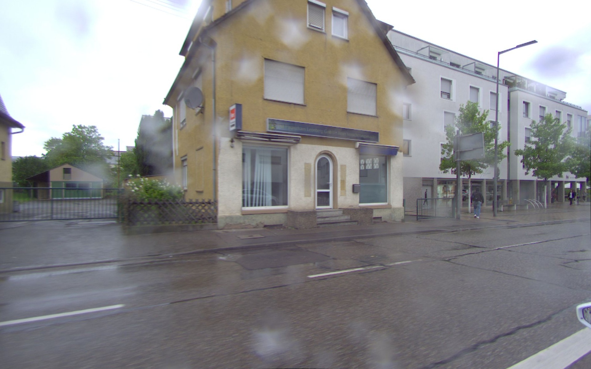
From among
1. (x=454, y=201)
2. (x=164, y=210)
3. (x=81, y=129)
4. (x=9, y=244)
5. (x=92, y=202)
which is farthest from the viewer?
(x=81, y=129)

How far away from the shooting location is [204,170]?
37.9ft

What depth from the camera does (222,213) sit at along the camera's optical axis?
1031 cm

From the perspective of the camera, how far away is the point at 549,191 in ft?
132

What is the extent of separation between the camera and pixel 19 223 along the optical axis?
10670 mm

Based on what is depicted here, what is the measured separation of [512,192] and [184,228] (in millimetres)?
39303

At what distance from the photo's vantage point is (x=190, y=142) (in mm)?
13586

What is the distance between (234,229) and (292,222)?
216cm

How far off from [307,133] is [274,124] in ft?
4.63

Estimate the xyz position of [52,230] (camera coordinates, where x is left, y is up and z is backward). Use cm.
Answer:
(735, -126, -907)

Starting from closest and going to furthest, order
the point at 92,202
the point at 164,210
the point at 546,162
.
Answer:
the point at 164,210, the point at 92,202, the point at 546,162

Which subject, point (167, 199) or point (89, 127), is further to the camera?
point (89, 127)

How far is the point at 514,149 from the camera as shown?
102 ft

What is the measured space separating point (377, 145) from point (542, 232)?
684 centimetres

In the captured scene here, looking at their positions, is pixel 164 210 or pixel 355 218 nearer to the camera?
pixel 164 210

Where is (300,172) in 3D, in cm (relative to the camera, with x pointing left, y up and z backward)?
(-12, 52, -1190)

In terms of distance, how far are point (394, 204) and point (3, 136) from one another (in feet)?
66.5

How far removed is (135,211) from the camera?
29.6ft

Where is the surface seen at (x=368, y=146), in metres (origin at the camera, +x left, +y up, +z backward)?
(-3.14, 1.73, -13.40)

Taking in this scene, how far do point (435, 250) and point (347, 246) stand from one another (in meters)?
5.25

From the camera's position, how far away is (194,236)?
929cm

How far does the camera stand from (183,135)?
14938 millimetres

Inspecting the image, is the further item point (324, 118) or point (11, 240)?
point (324, 118)
